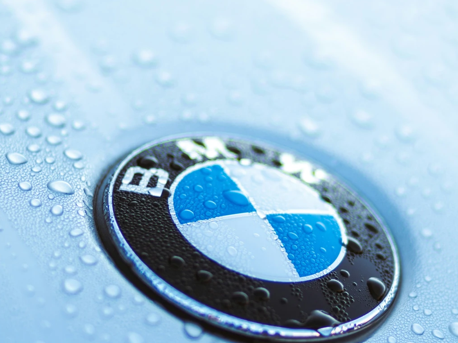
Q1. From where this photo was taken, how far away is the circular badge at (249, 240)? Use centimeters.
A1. 37.4cm

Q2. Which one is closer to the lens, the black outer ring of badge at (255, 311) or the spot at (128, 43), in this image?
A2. the black outer ring of badge at (255, 311)

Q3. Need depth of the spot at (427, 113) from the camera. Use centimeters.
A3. 42.8cm

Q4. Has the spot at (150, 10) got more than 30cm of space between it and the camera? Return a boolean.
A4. true

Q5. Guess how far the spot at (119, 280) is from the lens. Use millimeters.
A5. 355mm

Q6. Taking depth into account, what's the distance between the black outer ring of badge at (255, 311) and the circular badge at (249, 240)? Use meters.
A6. 0.024m

